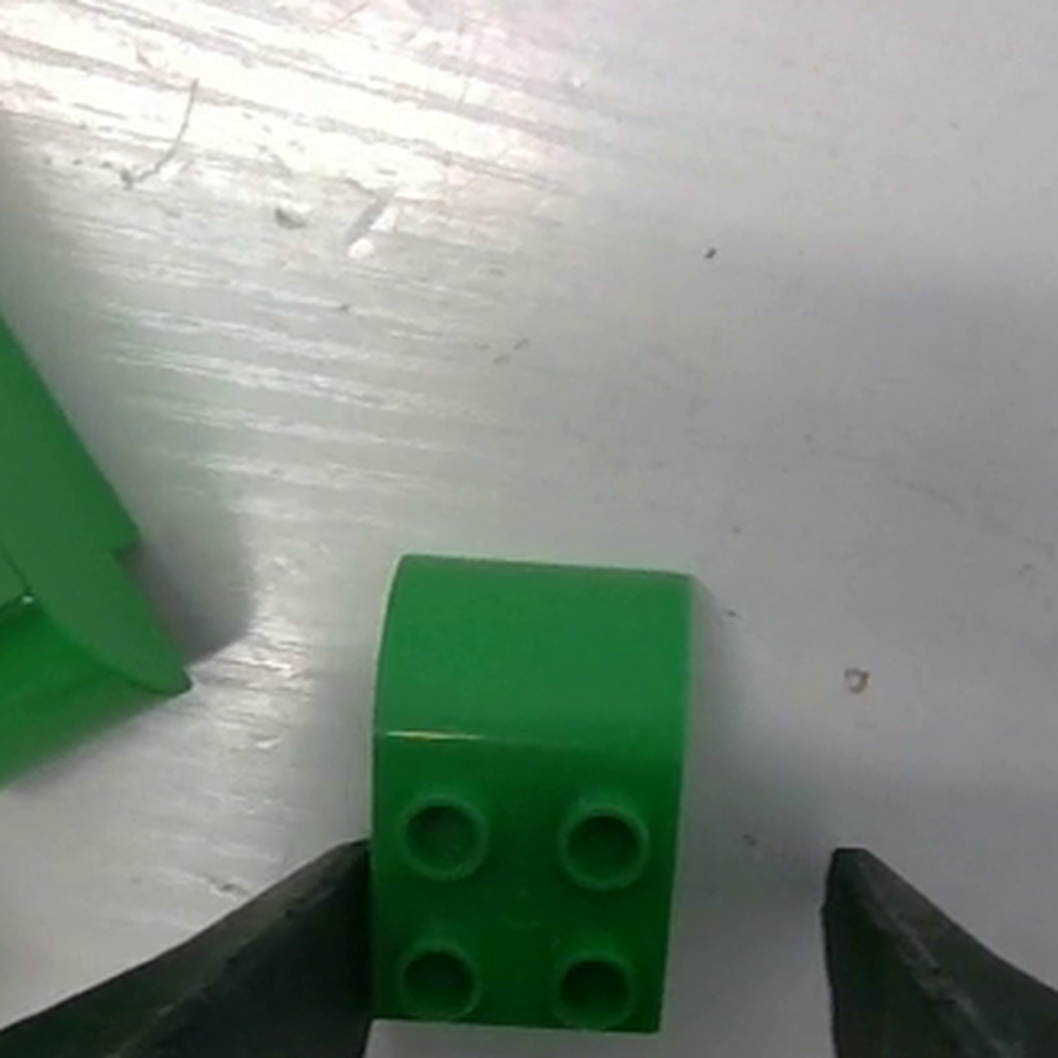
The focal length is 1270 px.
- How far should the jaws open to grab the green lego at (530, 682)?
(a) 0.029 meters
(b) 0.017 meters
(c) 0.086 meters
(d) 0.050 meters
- (a) 0.029 meters
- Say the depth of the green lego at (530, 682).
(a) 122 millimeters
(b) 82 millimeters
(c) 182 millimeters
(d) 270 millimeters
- (a) 122 millimeters
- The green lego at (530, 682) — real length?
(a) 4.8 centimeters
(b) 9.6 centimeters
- (a) 4.8 centimeters
